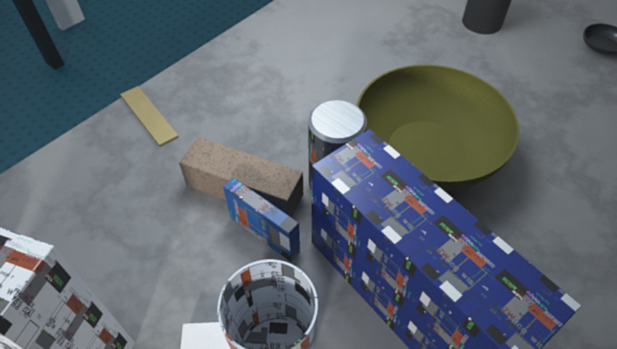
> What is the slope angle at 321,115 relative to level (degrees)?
0°.
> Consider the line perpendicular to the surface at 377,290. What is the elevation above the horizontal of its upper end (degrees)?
0°.
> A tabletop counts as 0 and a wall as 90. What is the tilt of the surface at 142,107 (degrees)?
0°.
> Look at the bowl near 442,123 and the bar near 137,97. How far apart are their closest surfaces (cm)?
25 cm.
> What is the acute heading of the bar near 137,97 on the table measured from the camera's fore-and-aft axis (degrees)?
37°.
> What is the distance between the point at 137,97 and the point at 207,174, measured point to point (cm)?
23 cm.
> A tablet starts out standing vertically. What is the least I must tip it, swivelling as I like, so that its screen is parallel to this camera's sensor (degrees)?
52°.
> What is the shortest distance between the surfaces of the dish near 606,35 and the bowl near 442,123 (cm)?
26 cm.
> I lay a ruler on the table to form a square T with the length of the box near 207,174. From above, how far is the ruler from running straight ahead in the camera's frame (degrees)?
23°.
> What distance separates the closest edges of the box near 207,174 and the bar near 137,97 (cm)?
6 cm.
